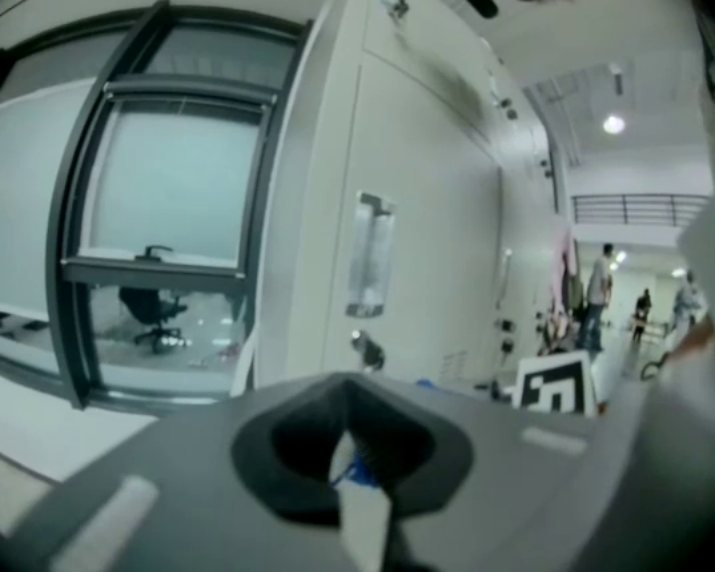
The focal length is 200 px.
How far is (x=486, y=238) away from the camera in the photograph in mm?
277

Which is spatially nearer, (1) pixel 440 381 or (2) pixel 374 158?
(2) pixel 374 158

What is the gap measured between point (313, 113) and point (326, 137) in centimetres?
3.7

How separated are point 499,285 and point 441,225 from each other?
0.20 metres

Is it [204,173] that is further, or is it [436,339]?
[204,173]

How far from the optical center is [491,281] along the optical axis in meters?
0.30

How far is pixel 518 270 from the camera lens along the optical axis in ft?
1.22

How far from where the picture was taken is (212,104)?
52.5cm

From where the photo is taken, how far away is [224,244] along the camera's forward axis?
27.72 inches

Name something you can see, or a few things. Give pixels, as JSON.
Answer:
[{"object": "hall", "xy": [597, 286]}]

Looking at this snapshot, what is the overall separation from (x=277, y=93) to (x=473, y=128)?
0.87 m

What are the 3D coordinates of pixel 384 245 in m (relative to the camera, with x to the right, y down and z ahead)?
(0.024, -0.037, 0.179)

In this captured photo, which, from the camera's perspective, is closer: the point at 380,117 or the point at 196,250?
the point at 380,117

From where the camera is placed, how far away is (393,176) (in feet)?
0.57

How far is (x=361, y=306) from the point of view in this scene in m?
0.18

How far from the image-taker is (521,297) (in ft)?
1.32

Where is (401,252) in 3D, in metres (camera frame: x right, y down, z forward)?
(0.043, -0.033, 0.192)

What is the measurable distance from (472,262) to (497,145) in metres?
0.24
